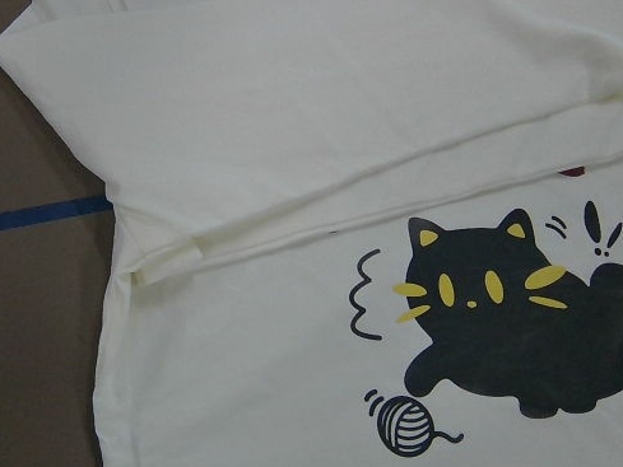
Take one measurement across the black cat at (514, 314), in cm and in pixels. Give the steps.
Physical size ≈ 11.3 cm
Edges: (514, 211), (514, 396)
Apparent size = 396 − 211 = 185 px
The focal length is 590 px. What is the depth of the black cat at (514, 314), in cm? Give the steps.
Depth = focal length × physical size / apparent size = 590 × 11.3 / 185 = 36.0 cm
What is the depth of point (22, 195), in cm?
33.5
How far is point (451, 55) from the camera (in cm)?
40.7
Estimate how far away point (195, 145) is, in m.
0.359
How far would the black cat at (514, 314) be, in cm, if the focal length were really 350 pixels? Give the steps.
Depth = focal length × physical size / apparent size = 350 × 11.3 / 185 = 21.4 cm
